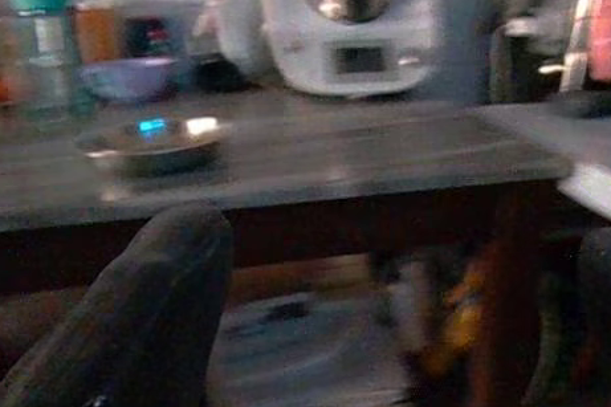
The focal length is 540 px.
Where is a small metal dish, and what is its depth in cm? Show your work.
Pixel: (113, 153)
Endpoints: (86, 155), (222, 138)
Apparent size = sqrt((222 - 86)**2 + (155 - 138)**2) = 137 px
Actual size ~ 13.2 cm
Distance = focal length * actual size / apparent size = 540 * 13.2 / 137 = 52.0 cm
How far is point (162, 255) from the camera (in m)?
0.077
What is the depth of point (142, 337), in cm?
6.4
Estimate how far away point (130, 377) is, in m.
0.061
